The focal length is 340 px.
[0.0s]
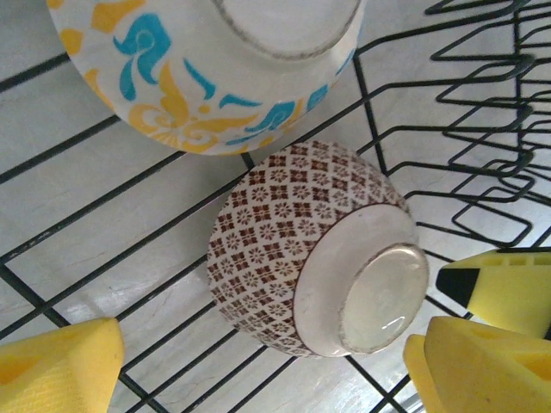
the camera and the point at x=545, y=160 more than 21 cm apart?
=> Yes
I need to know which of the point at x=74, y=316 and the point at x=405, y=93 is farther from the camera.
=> point at x=405, y=93
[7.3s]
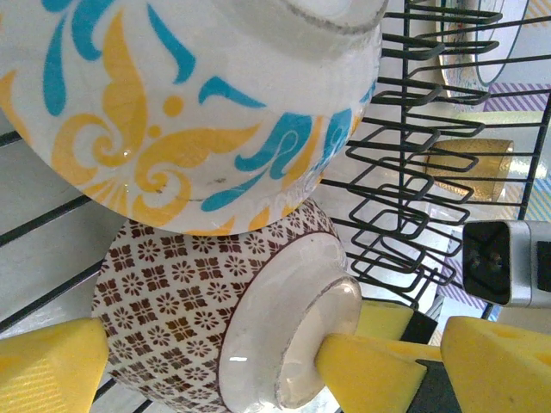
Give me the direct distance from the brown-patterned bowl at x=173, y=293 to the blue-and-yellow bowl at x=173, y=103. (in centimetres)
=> 6.0
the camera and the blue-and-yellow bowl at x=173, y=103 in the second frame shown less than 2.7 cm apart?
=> No
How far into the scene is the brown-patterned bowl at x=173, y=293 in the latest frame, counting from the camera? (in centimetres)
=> 10.3
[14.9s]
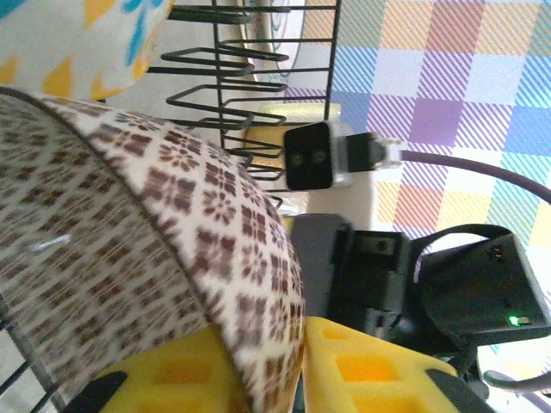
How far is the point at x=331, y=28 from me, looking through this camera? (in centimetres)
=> 68.3
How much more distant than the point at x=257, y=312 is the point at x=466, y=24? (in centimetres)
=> 57.0
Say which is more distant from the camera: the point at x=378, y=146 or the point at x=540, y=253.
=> point at x=540, y=253
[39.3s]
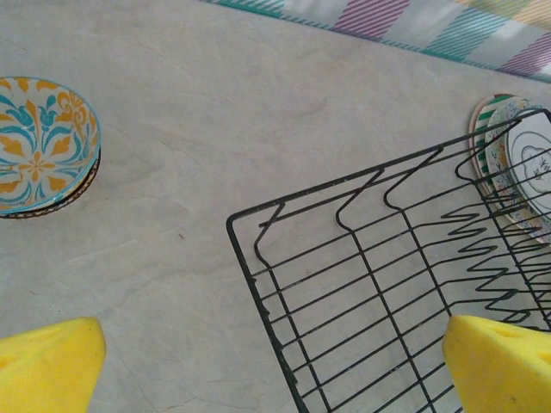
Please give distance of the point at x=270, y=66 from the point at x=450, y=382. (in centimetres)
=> 45.6
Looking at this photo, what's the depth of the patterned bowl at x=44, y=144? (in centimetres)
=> 30.3
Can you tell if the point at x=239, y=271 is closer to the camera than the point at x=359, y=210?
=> Yes
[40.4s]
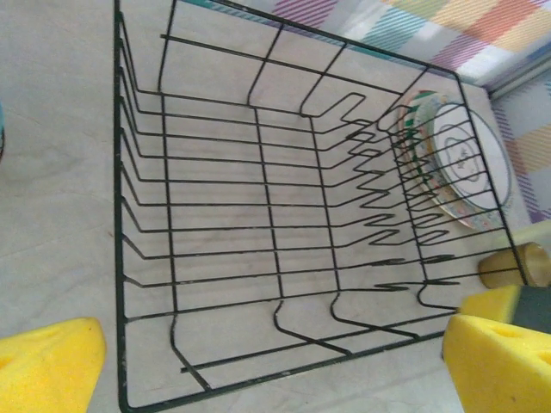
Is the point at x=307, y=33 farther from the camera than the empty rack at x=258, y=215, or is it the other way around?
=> point at x=307, y=33
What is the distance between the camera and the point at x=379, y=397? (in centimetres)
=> 39.3
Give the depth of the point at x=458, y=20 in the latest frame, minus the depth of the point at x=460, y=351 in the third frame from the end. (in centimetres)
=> 33.6
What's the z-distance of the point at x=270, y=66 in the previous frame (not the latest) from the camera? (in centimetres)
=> 44.7
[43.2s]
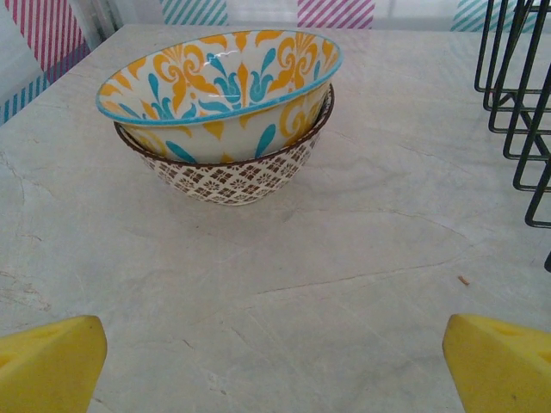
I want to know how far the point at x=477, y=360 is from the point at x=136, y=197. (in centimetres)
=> 20.0
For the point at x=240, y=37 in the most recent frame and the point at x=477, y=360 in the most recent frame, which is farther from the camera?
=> point at x=240, y=37 in the most recent frame
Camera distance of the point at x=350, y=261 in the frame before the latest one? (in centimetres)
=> 43.6
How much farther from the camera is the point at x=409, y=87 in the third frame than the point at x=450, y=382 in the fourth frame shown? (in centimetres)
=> 26.8
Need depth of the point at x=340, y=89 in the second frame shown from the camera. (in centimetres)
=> 7.9
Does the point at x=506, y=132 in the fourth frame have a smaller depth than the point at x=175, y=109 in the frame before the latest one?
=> No
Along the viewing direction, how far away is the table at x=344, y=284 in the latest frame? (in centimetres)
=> 17.0
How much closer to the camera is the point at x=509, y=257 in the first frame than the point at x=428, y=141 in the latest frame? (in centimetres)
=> 5.7
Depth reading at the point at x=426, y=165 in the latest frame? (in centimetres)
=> 22.5
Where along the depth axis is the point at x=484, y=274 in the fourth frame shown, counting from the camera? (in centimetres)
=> 46.7
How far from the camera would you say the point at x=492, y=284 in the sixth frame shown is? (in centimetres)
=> 16.5
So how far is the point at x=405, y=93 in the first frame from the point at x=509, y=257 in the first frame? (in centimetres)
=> 12.5
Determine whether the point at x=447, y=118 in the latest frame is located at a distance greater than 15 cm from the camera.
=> Yes
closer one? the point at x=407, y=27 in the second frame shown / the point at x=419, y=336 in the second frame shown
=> point at x=419, y=336 in the second frame shown
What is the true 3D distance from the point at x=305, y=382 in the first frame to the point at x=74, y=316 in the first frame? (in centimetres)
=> 18.4
